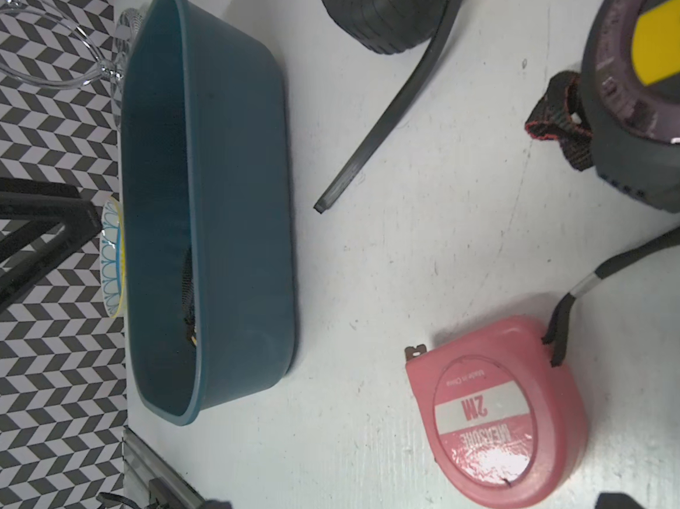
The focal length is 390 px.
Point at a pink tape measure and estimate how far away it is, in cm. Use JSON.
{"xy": [501, 406], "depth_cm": 12.7}
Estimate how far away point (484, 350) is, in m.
0.132
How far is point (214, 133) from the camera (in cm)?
21.0
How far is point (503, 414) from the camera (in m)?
0.127
